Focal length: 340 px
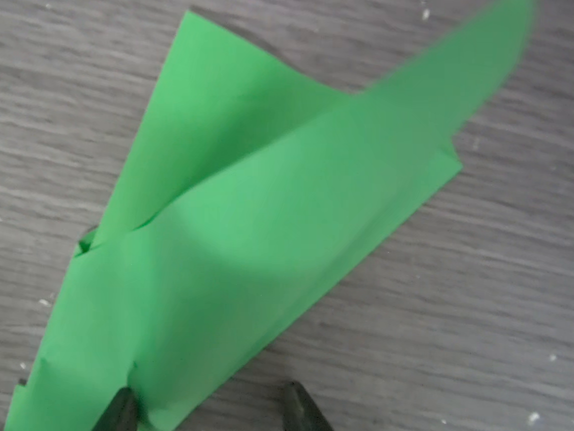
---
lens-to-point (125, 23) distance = 2.9 inches.
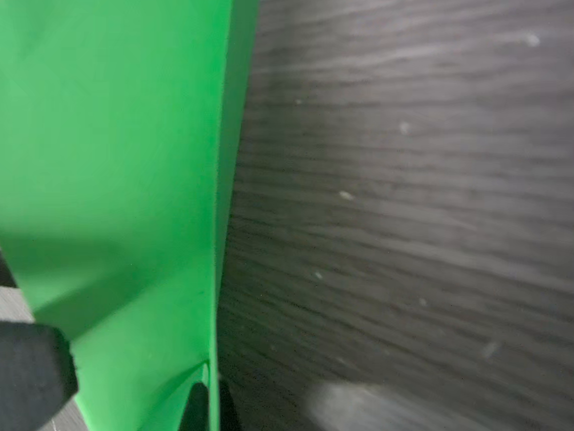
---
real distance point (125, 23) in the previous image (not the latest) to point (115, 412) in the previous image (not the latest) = 3.4 inches.
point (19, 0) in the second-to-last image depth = 2.6 inches.
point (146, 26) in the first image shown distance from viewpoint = 2.9 inches.
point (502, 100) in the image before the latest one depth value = 3.7 inches.
